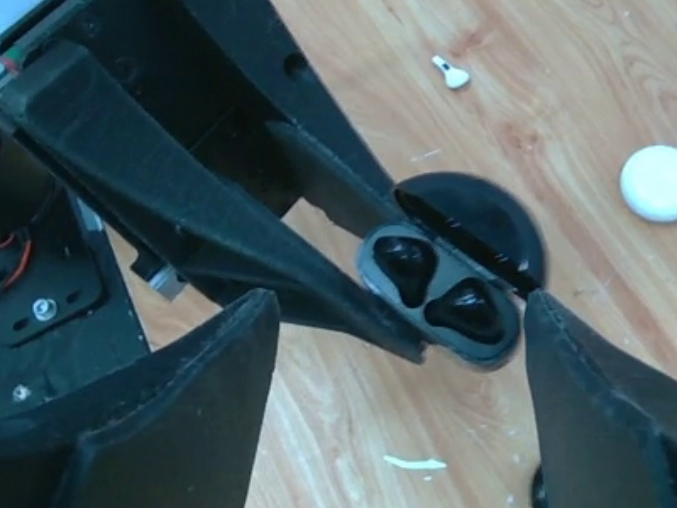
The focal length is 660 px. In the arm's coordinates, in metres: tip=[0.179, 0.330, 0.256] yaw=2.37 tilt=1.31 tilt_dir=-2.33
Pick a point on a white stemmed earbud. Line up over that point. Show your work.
White stemmed earbud: pixel (457, 78)
Where the gripper would land: (406, 330)
Error right in the image ≈ 0.013 m
Error up in the image ≈ 0.242 m
Image right, in the arm's axes = (cos(yaw), sin(yaw)) = (cos(2.37), sin(2.37)) = (-0.717, 0.697)
Image up, in the arm's axes = (-sin(yaw), cos(yaw)) = (-0.697, -0.717)
Move = error right × image right + error up × image up = 0.013 × (-0.717, 0.697) + 0.242 × (-0.697, -0.717) = (-0.178, -0.164) m
New position = tip + move = (0.179, 0.330) + (-0.178, -0.164) = (0.001, 0.166) m
Distance to move = √((-0.178)² + (-0.164)²) = 0.242 m
Already lined up (within 0.02 m)? 0.242 ≥ 0.02, so no
